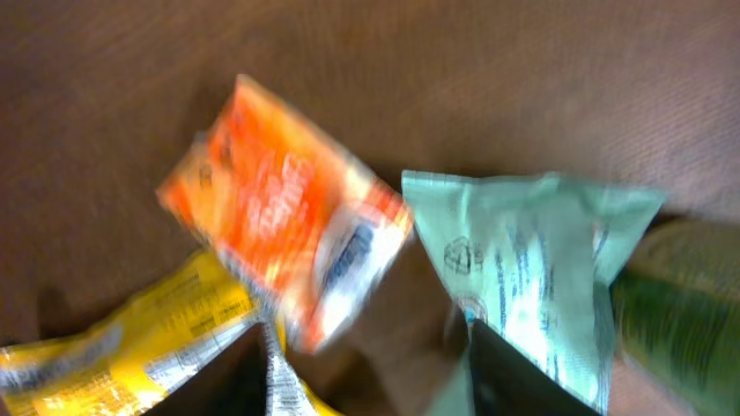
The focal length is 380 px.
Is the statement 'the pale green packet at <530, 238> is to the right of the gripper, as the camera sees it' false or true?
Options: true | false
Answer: true
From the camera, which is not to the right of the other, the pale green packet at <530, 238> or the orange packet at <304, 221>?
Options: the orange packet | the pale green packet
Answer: the orange packet
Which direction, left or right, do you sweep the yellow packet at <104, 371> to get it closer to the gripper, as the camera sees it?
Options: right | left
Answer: right
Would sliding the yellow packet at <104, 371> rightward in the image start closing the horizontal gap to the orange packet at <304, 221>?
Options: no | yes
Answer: yes
